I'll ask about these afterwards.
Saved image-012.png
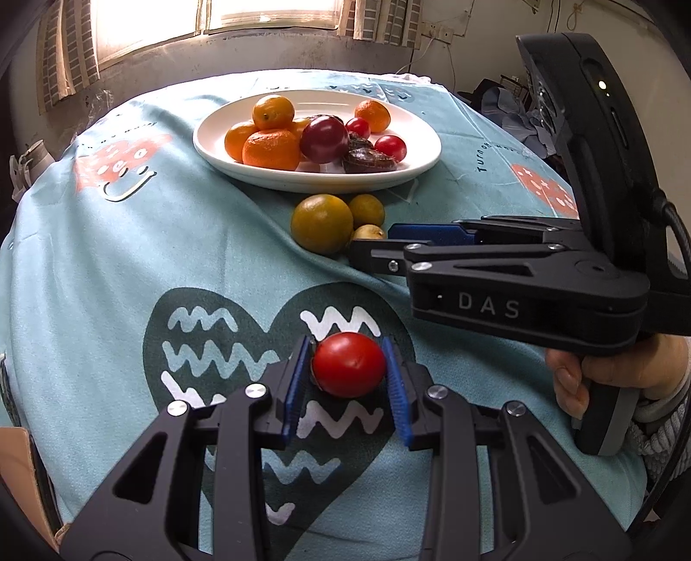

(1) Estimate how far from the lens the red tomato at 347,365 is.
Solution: 10.3 centimetres
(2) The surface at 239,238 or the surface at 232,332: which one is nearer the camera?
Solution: The surface at 232,332
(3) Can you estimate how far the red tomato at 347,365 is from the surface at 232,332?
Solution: 6.6 centimetres
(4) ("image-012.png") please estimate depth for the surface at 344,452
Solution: 9.7 centimetres
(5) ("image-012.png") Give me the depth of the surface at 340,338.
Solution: 11.2 centimetres
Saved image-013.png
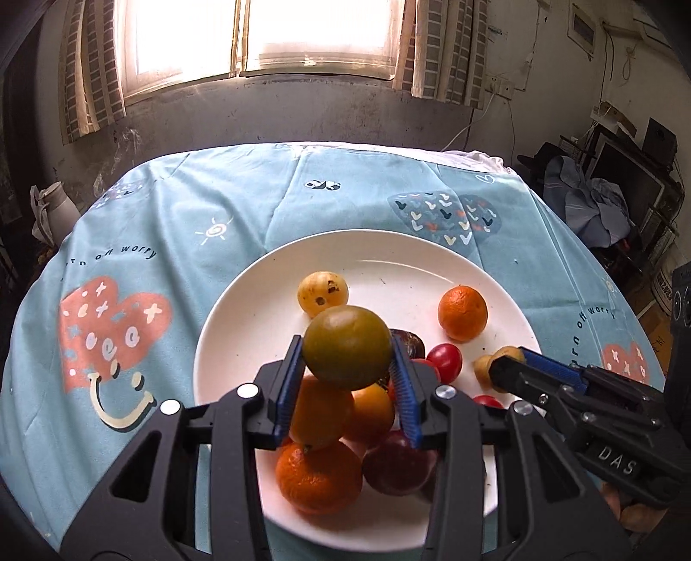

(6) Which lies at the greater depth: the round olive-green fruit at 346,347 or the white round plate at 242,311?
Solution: The white round plate
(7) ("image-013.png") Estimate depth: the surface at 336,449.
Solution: 11.1 centimetres
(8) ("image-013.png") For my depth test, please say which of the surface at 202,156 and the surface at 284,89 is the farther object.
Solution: The surface at 284,89
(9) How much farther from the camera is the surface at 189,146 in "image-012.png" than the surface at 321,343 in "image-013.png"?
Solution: 12.7 centimetres
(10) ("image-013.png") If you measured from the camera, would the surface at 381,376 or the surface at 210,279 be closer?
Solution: The surface at 381,376
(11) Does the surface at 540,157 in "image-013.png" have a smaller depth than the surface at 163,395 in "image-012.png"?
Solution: No
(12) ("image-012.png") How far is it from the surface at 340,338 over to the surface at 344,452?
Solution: 5.3 centimetres
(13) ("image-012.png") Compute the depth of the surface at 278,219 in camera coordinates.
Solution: 17.9 centimetres
